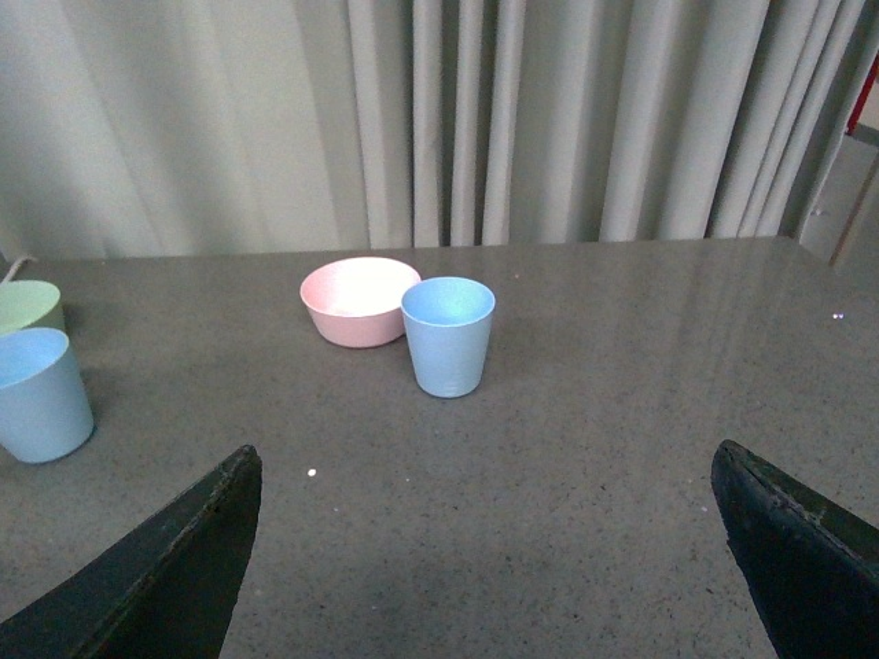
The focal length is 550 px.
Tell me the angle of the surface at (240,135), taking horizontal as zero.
~87 degrees
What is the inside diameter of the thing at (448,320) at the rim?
~73mm
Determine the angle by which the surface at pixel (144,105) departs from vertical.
~3 degrees
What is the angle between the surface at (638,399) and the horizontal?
~0 degrees
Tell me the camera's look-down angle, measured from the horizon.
~33 degrees
